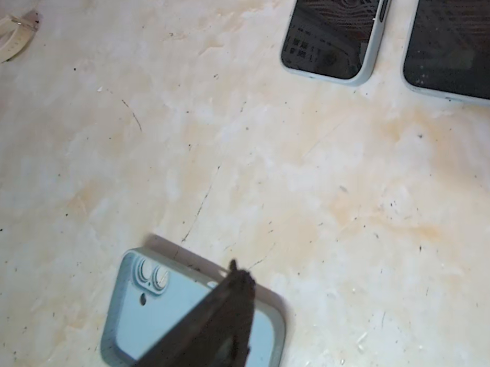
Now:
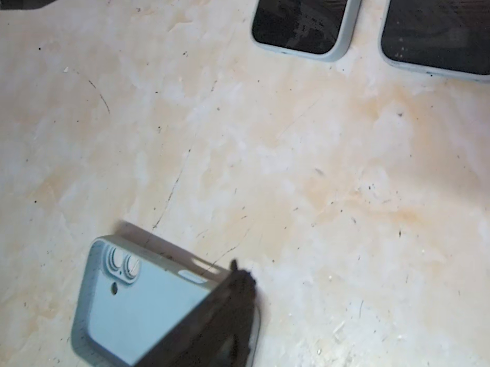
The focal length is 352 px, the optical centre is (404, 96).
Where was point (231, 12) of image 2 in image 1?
[261, 38]
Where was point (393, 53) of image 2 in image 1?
[414, 79]
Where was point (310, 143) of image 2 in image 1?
[334, 162]
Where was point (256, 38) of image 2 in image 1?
[284, 63]
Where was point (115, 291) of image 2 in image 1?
[143, 302]
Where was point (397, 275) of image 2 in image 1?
[417, 288]
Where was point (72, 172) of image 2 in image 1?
[104, 186]
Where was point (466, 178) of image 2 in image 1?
[483, 196]
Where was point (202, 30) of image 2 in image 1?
[232, 55]
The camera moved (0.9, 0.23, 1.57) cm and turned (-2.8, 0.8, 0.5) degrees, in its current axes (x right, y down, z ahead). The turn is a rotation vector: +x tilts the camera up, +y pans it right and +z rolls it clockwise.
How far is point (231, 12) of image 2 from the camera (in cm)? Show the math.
Match in image 1: (261, 38)
Lens distortion: small
With the camera's turn undone = (261, 38) rotated by (2.8, -0.8, -0.5) degrees = (253, 21)
Parallax in x = 253 - 231 = 22 px
Pixels from centre = 253 - 404 = -151 px
Depth = (focal length * move right - pixels from centre * move ahead) / parallax = (352 * 0.9 - (-151) * 1.57) / 22 = (316.8 - (-237.07)) / 22 = 553.87 / 22 = 25.2 cm
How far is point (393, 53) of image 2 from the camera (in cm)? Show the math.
Match in image 1: (414, 79)
Lens distortion: small
With the camera's turn undone = (414, 79) rotated by (2.8, -0.8, -0.5) degrees = (409, 62)
Parallax in x = 409 - 393 = 16 px
Pixels from centre = 409 - 404 = 5 px
Depth = (focal length * move right - pixels from centre * move ahead) / parallax = (352 * 0.9 - 5 * 1.57) / 16 = (316.8 - 7.85) / 16 = 308.95 / 16 = 19.3 cm
